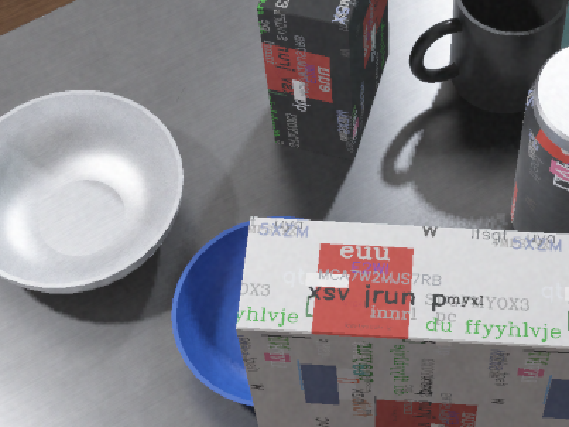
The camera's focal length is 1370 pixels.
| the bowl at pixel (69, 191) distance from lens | 97.0 cm. |
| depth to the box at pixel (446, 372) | 62.4 cm. |
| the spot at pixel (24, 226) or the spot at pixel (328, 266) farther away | The spot at pixel (24, 226). |
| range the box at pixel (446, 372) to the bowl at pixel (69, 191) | 42.1 cm. |
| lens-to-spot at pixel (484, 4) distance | 98.9 cm. |
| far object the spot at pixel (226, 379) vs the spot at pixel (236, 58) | The spot at pixel (236, 58). |
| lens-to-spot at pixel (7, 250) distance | 93.9 cm. |
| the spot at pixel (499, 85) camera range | 95.3 cm. |
